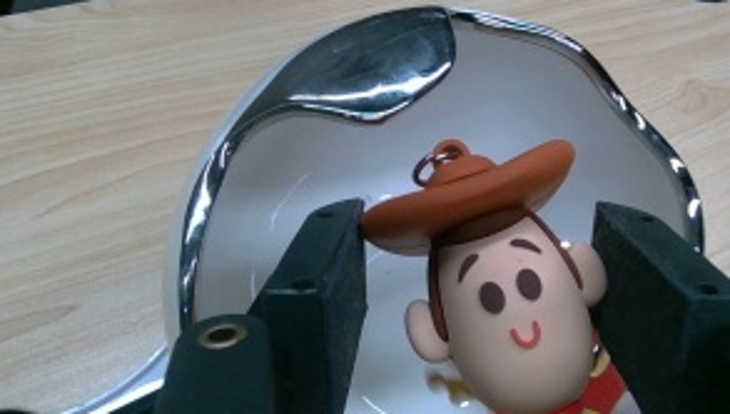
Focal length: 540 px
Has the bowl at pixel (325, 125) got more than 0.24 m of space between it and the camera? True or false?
false
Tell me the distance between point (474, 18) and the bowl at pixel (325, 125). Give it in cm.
Estimated: 5.2 cm.
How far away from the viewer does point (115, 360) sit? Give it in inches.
The depth is 8.0 in.
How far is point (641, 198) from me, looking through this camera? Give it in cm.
The camera is 14.4 cm from point (641, 198).
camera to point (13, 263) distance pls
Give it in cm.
About 22.4 cm.
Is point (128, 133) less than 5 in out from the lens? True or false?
false
